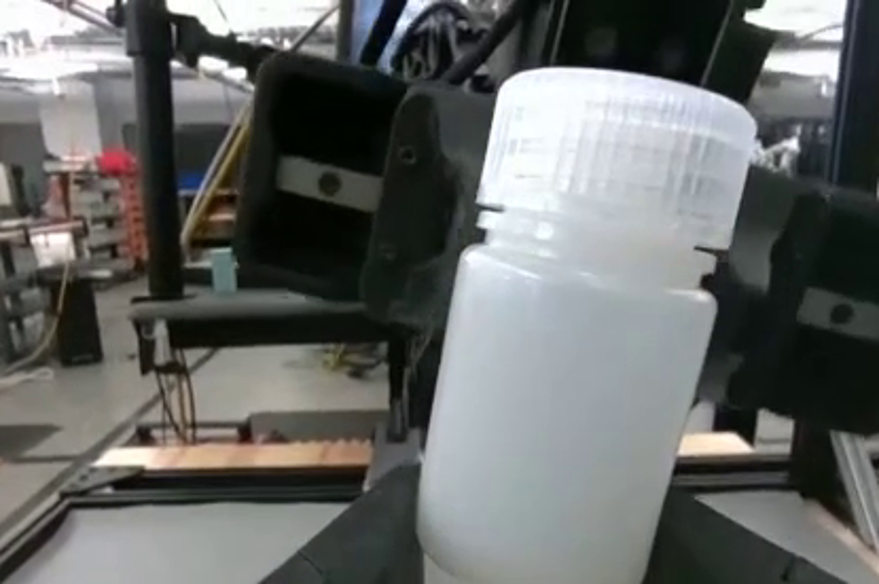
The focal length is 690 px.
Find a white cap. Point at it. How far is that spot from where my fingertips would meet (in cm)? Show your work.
Where the fingertips would meet: at (527, 498), depth ≈ 11.0 cm
White cap: at (619, 147), depth ≈ 7.0 cm
Forward = object depth - fingertip depth = 7.0 - 11.0 = -4.0 cm
Right of the fingertips ≈ 0.6 cm
Down from the fingertips ≈ -4.3 cm
Straight-line distance = sqrt(forward^2 + right^2 + down^2) = sqrt((-4.0)^2 + 0.6^2 + (-4.3)^2) = 5.9 cm
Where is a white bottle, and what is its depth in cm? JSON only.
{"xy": [581, 312], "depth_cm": 7.1}
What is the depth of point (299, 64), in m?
0.172
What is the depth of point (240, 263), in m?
0.186
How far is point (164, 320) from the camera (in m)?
0.928
